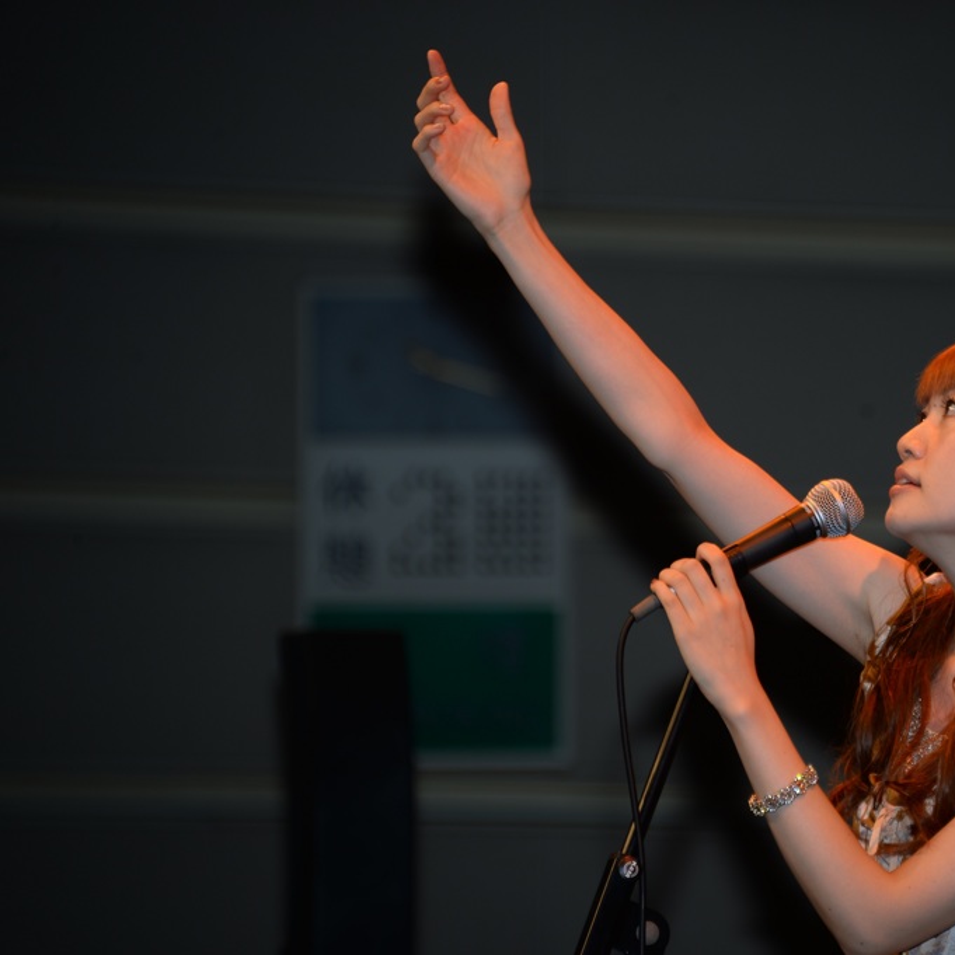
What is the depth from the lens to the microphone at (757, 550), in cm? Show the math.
Edge pixels: (635, 622), (846, 481)
Real size parallel to the image plane ≈ 22.1 cm
Apparent size = √((846 − 635)² + (622 − 481)²) = 254 px
Focal length ≈ 11800 px
Distance from the camera = focal length × real size / apparent size = 11800 × 22.1 / 254 = 1026.7 cm
